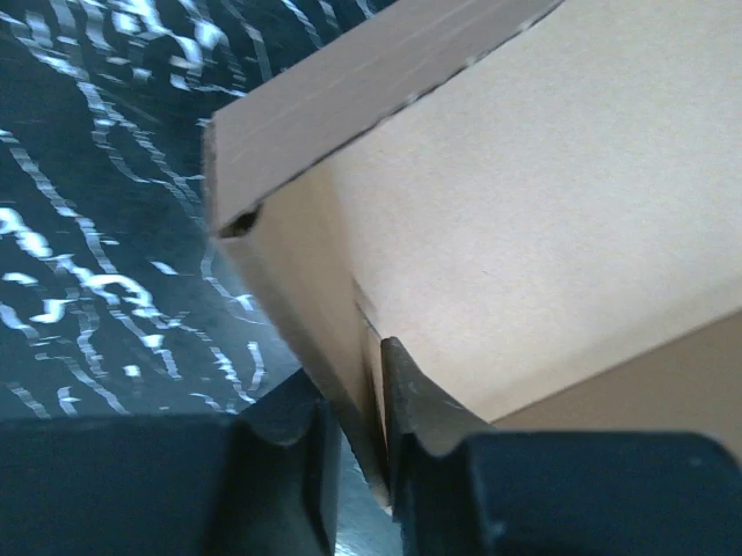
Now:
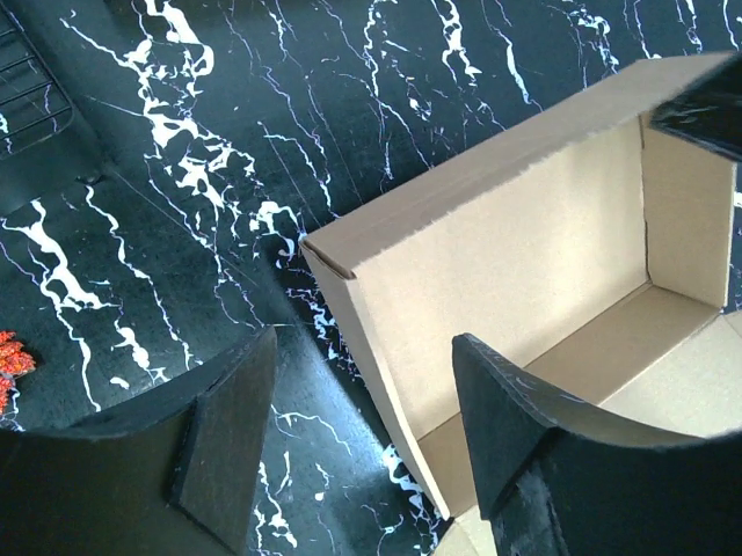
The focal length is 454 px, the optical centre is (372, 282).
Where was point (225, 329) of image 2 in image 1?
[130, 193]
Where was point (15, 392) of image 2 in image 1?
out of view
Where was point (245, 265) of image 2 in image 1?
[131, 94]
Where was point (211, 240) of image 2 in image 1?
[70, 60]
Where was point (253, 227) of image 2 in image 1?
[125, 28]
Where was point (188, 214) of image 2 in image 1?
[20, 21]
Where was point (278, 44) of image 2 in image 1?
out of view
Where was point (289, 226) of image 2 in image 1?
[180, 16]
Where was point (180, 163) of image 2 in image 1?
out of view
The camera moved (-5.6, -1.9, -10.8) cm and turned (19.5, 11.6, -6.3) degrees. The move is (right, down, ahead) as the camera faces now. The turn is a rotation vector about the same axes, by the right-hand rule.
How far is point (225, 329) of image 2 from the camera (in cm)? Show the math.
In image 1: (130, 193)
Lens distortion: small
Corrected for the turn = (130, 193) rotated by (-19.5, -11.6, 6.3) degrees = (7, 313)
Disparity in x = 7 - 225 = -218 px
Pixels from centre = 7 - 372 = -365 px
Depth = (focal length * move right - pixels from centre * move ahead) / disparity = (454 * (-5.6) - (-365) * (-10.8)) / (-218) = (-2542.4 - 3942) / (-218) = -6484.4 / (-218) = 29.7 cm
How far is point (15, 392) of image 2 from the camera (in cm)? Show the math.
In image 1: out of view, so can't triangulate
Depth ≈ 26.4 cm
